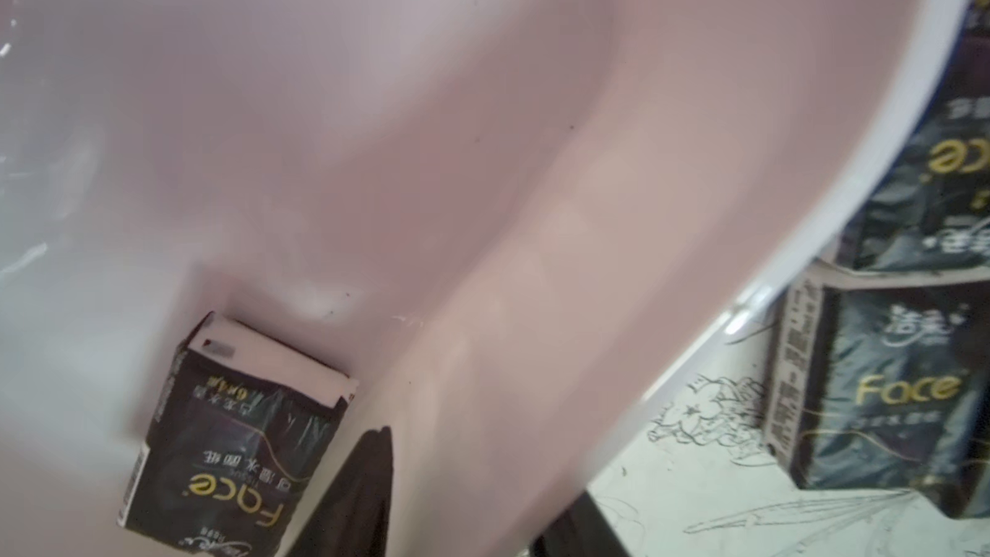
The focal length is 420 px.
- true width of the black Face packet at (x=250, y=409): 4.3 centimeters
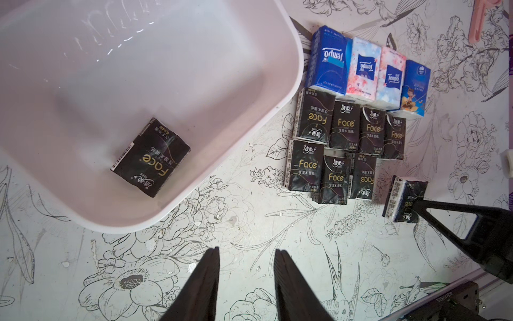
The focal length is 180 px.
- true width of the box at (x=330, y=58): 5.2 centimeters
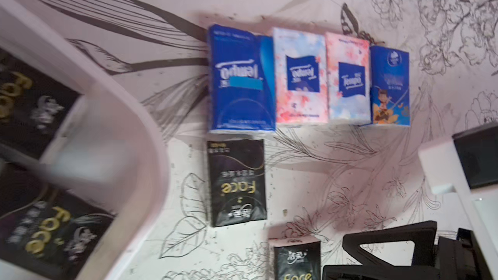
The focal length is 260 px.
- true width of the blue packet at (x=243, y=62): 5.0 centimeters
